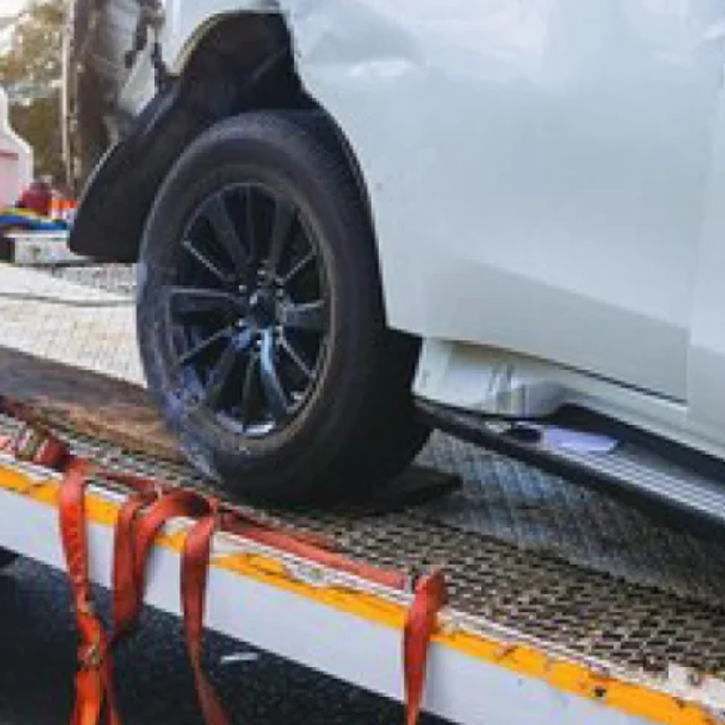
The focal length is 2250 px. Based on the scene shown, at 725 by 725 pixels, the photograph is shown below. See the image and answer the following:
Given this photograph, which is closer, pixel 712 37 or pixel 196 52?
pixel 712 37

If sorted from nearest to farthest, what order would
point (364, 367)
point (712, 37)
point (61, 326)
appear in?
point (712, 37) → point (364, 367) → point (61, 326)

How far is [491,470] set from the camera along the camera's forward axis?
15.7 ft

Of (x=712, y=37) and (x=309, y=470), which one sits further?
(x=309, y=470)

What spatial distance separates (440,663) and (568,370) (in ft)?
1.78

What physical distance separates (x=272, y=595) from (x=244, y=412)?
1.67 feet

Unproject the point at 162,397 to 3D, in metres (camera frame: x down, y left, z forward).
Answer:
(0.07, 0.40, 4.53)

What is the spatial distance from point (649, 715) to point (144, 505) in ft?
3.96

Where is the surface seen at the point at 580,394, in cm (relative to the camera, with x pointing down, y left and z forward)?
(5, -37, 383)

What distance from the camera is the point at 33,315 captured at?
19.8 feet

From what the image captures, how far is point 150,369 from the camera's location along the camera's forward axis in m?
4.56

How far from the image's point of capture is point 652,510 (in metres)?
3.70

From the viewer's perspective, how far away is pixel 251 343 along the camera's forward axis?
435 centimetres

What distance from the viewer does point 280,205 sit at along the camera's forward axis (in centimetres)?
424

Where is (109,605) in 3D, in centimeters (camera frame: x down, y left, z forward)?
(53, 56, 497)

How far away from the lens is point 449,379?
13.1 feet

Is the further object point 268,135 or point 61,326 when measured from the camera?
point 61,326

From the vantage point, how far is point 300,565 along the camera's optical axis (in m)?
3.97

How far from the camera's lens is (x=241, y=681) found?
556cm

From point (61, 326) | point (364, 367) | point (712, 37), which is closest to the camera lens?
point (712, 37)

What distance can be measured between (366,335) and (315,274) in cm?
20

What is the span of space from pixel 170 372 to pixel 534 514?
0.78m

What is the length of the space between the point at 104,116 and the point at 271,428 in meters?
4.96
